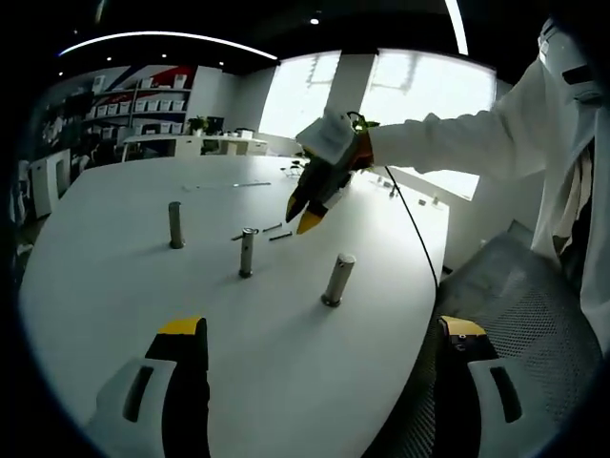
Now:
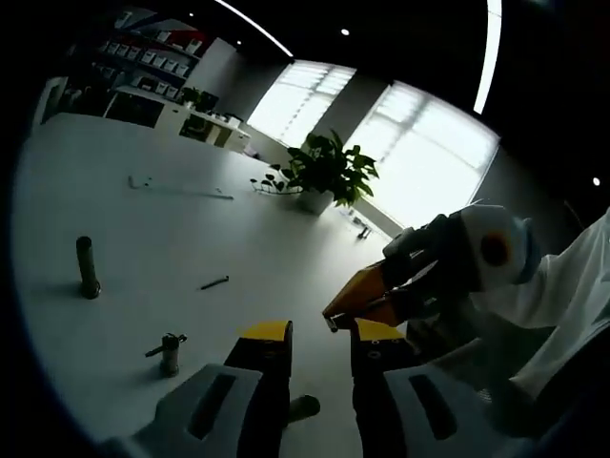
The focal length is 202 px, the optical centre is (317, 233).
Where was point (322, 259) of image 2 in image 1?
[356, 210]
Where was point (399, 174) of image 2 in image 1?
hidden
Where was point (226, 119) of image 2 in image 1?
[238, 134]
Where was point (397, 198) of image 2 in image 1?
hidden
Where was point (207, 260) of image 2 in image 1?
[262, 217]
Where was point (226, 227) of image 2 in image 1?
[271, 199]
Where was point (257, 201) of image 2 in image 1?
[291, 182]
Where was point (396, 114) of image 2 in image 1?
[393, 79]
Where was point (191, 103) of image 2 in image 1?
[200, 130]
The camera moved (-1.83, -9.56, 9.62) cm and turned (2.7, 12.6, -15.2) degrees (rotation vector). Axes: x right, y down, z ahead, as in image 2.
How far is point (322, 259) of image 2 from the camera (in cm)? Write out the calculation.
Match in image 1: (356, 210)
Lens distortion: small
Corrected for the turn = (356, 210) rotated by (-2.7, -12.6, 15.2) degrees = (315, 225)
Disparity in y = 225 - 259 = -34 px
Pixels from centre = 225 - 233 = -8 px
Depth = (focal length * move down - pixels from centre * move ahead) / disparity = (202 * (-9.56) - (-8) * 9.62) / (-34) = (-1931.12 - (-76.96)) / (-34) = -1854.16 / (-34) = 54.5 cm
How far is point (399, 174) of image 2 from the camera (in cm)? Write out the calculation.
Match in image 1: hidden, so can't triangulate
Depth by eye ~ 230.8 cm
